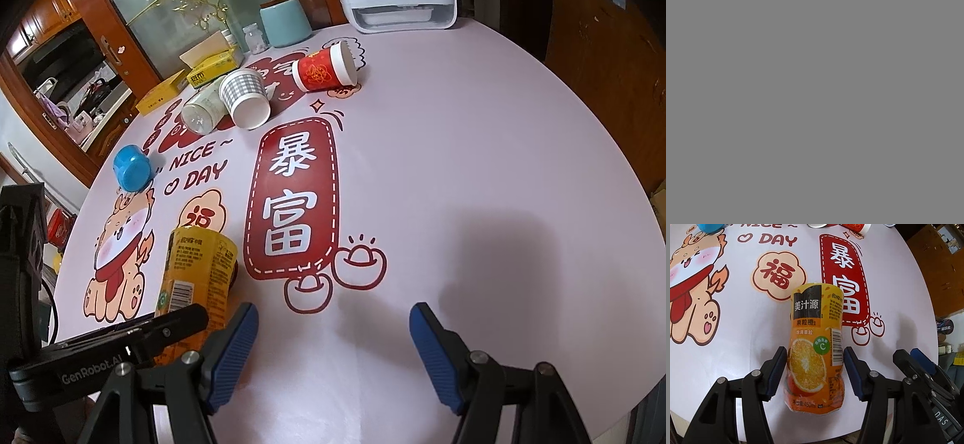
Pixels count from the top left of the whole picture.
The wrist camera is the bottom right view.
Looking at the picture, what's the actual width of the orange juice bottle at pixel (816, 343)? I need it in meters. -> 0.048
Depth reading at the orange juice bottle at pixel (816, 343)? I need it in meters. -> 0.101
